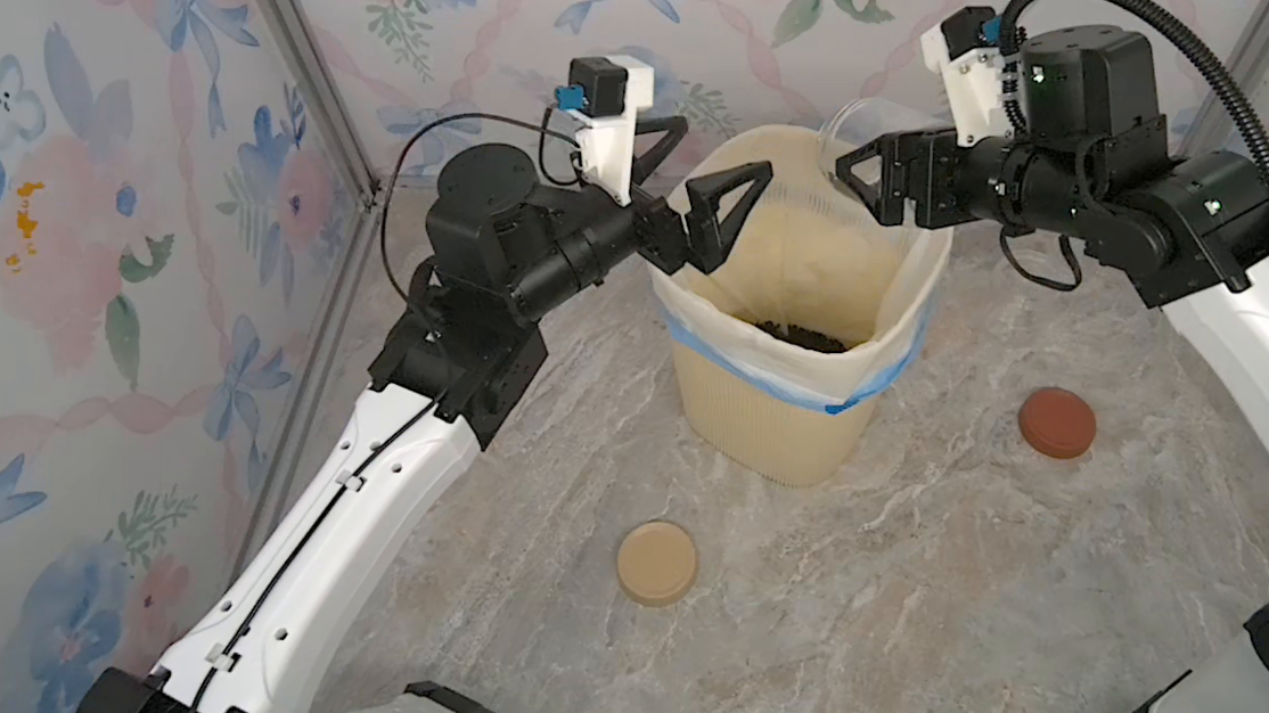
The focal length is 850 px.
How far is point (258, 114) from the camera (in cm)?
100.6
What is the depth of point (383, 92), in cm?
114.5
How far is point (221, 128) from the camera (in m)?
0.932
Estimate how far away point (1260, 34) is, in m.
1.046
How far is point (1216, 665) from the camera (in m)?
0.578
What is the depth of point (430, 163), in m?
1.253
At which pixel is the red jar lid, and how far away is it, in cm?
(1061, 424), 97.8 cm
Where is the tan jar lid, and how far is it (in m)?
(658, 564), 0.873 m
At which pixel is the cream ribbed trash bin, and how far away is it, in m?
(782, 441), 0.970 m
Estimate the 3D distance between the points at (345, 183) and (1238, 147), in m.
1.240
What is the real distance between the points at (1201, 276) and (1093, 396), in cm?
62.5
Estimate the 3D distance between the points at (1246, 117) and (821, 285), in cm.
58.9
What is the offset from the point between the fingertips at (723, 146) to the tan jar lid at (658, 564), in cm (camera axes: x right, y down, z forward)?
-6.6, 39.4, 23.7
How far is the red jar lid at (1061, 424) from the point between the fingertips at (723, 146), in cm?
58.3
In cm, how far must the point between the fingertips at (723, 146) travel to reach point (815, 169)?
10.2
